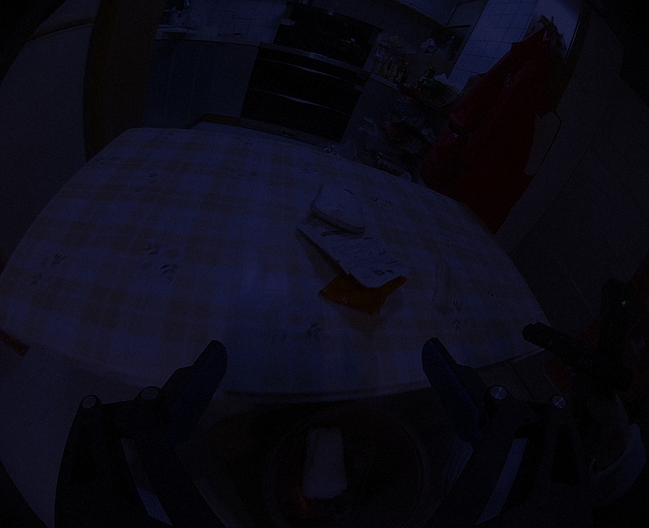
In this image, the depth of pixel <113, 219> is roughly 261 mm.
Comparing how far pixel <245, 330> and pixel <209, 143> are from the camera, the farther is pixel <209, 143>.
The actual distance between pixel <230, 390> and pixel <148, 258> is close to 185 mm.
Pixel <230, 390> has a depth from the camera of 199 mm.
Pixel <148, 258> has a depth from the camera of 250 mm.
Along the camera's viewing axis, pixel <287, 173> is 487 mm out.
